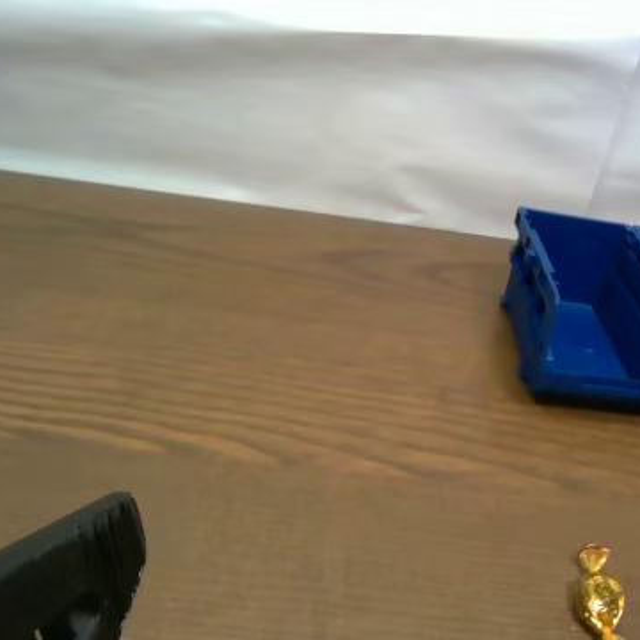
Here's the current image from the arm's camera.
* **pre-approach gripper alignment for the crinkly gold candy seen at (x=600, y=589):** 8.5 cm to the right and 16.7 cm down.
